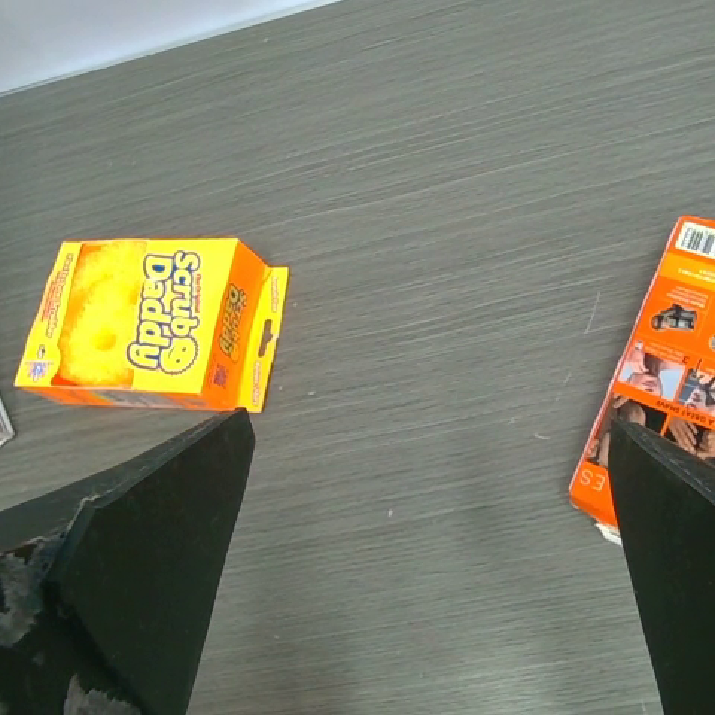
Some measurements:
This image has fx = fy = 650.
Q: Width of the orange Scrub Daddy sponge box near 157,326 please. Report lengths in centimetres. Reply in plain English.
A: To grasp the orange Scrub Daddy sponge box near 157,326, the gripper must open about 11 centimetres.
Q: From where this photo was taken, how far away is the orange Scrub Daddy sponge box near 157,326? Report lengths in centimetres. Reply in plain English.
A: The orange Scrub Daddy sponge box near 157,326 lies at roughly 39 centimetres from the camera.
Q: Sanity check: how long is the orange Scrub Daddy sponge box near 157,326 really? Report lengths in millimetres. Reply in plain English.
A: Taking its longest dimension, the orange Scrub Daddy sponge box near 157,326 measures about 154 millimetres.
